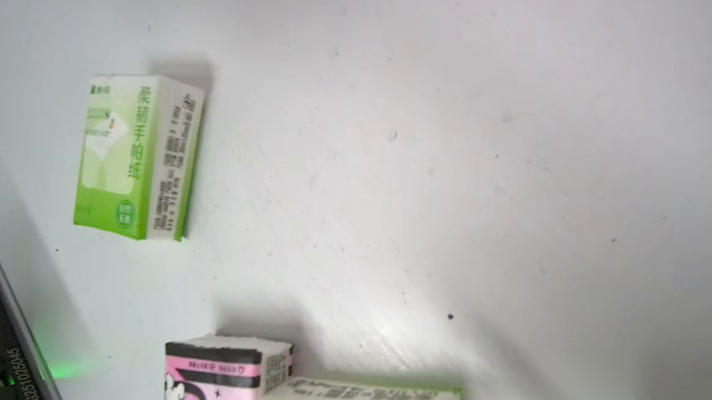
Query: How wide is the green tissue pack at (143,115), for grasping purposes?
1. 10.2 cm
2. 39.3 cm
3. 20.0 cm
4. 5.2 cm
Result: 4
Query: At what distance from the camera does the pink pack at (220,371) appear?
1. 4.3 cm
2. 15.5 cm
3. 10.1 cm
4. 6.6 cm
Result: 2
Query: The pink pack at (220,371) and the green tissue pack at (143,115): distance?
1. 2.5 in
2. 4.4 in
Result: 2
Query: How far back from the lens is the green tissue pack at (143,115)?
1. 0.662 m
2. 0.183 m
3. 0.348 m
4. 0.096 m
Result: 2
